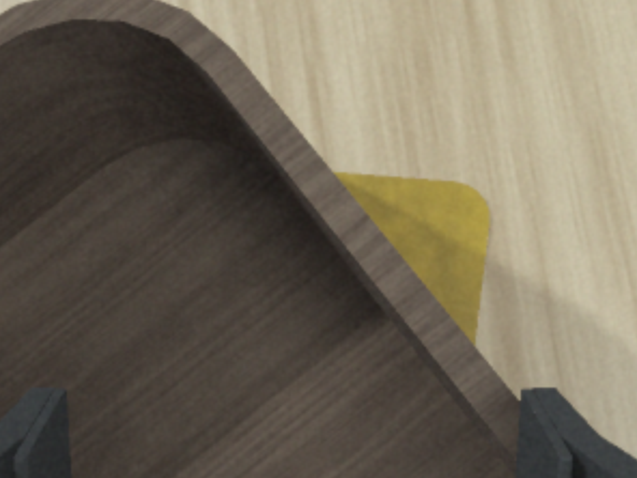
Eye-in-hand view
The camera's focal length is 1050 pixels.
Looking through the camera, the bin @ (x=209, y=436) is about 0.266 m away.
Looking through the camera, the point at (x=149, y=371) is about 0.274 m away.
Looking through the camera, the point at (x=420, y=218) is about 0.275 m away.
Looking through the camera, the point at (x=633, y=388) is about 0.253 m away.
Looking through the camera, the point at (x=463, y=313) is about 0.266 m away.
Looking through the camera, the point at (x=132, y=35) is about 0.231 m away.
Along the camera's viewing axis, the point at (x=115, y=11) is 0.225 m out.
